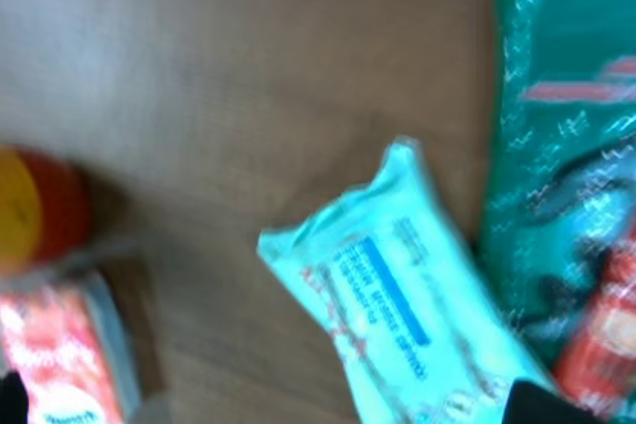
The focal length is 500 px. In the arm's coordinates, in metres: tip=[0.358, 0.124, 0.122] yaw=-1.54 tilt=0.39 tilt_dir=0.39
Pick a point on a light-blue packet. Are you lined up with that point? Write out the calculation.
Light-blue packet: at (409, 328)
Where the gripper would land: (305, 290)
Error right in the picture ≈ 0.042 m
Error up in the picture ≈ -0.013 m
Picture right, in the arm's axes = (cos(yaw), sin(yaw)) = (cos(-1.54), sin(-1.54)) = (0.031, -1.000)
Picture up, in the arm's axes = (-sin(yaw), cos(yaw)) = (1.000, 0.031)
Move = error right × picture right + error up × picture up = 0.042 × (0.031, -1.000) + (-0.013) × (1.000, 0.031) = (-0.012, -0.042) m
Goal = tip + move = (0.358, 0.124) + (-0.012, -0.042) = (0.346, 0.082) m
Length of the move = √((-0.012)² + (-0.042)²) = 0.044 m
Lined up (within 0.02 m)? 0.044 ≥ 0.02, so no
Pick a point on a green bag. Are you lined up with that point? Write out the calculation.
Green bag: at (607, 116)
Where the gripper would land: (305, 290)
Error right in the picture ≈ 0.114 m
Error up in the picture ≈ 0.071 m
Picture right, in the arm's axes = (cos(yaw), sin(yaw)) = (cos(-1.54), sin(-1.54)) = (0.031, -1.000)
Picture up, in the arm's axes = (-sin(yaw), cos(yaw)) = (1.000, 0.031)
Move = error right × picture right + error up × picture up = 0.114 × (0.031, -1.000) + 0.071 × (1.000, 0.031) = (0.075, -0.112) m
Goal = tip + move = (0.358, 0.124) + (0.075, -0.112) = (0.433, 0.012) m
Length of the move = √(0.075² + (-0.112)²) = 0.135 m
Lined up (within 0.02 m)? 0.135 ≥ 0.02, so no
